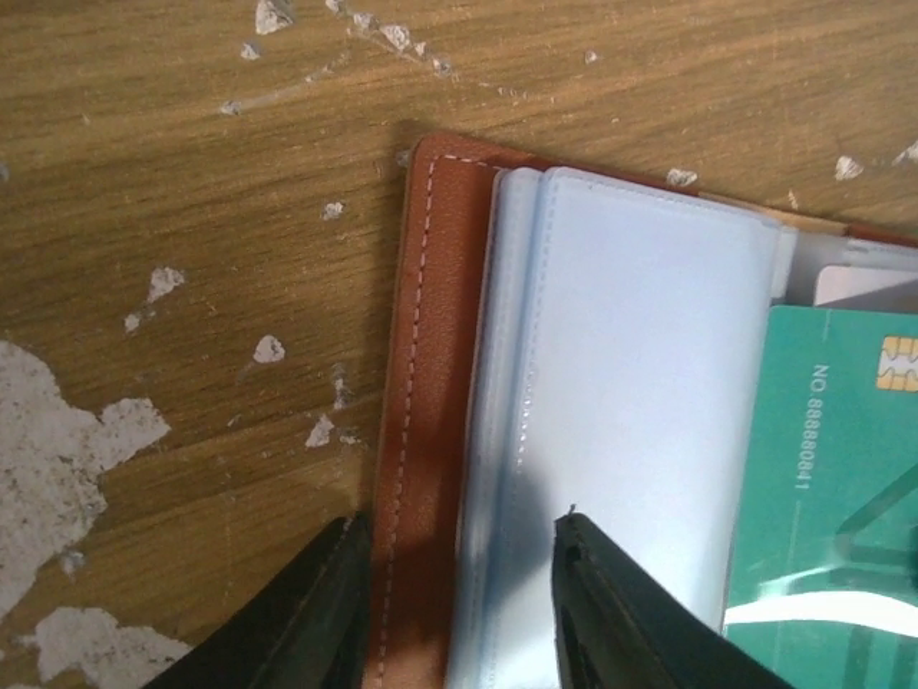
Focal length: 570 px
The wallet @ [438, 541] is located 0.5 cm from the end effector's fingertips.
